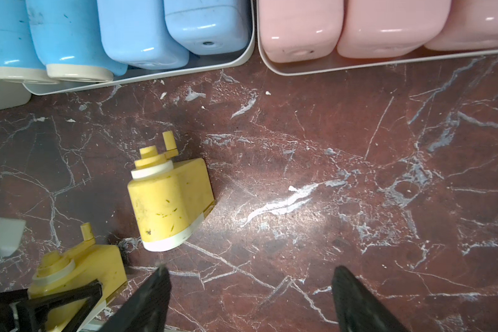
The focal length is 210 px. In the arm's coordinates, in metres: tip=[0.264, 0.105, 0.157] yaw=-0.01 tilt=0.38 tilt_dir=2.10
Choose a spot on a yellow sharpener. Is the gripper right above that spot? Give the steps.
Yellow sharpener: pixel (170, 188)
Going straight down, the gripper lands at: (277, 185)
Offset right in the image: about -0.086 m
Offset up in the image: about 0.011 m
Image right, in the arm's axes = (cos(yaw), sin(yaw)) = (cos(-0.01), sin(-0.01)) = (1.000, -0.010)
Image up, in the arm's axes = (-sin(yaw), cos(yaw)) = (0.010, 1.000)
Move = offset right * image right + offset up * image up = -0.086 * (1.000, -0.010) + 0.011 * (0.010, 1.000) = (-0.086, 0.012) m
New position = tip + move = (0.264, 0.105) + (-0.086, 0.012) = (0.178, 0.117) m
Length of the move = sqrt((-0.086)^2 + 0.012^2) = 0.087 m
Lined up (within 0.02 m)? 0.087 >= 0.02, so no
